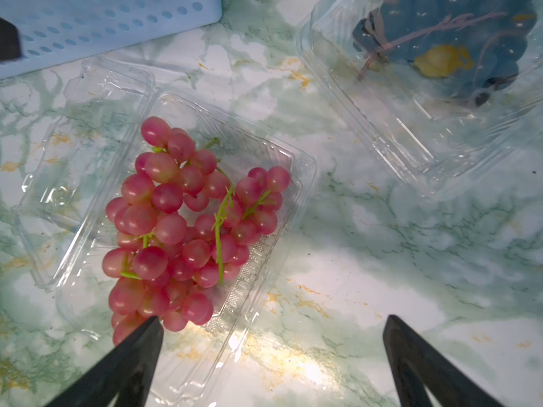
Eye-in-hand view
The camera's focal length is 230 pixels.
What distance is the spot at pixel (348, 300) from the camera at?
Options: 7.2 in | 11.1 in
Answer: 7.2 in
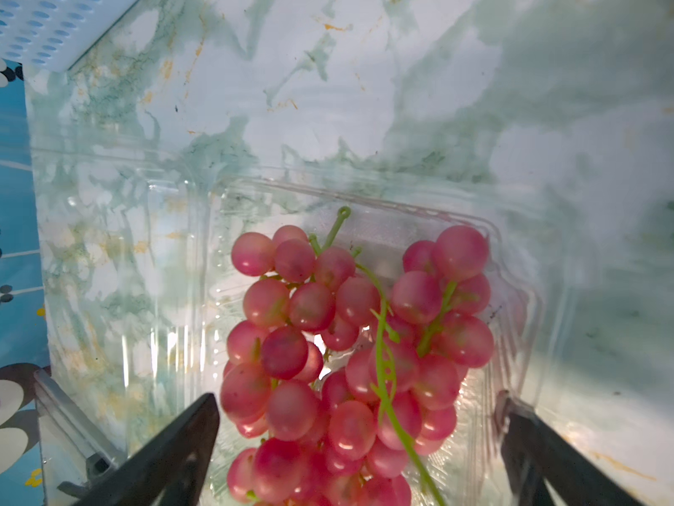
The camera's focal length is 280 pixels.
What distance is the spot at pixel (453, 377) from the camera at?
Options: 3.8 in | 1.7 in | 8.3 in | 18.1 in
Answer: 3.8 in
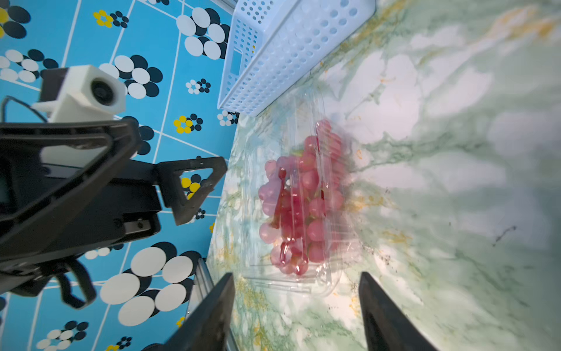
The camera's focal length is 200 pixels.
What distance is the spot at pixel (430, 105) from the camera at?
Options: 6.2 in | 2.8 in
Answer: 6.2 in
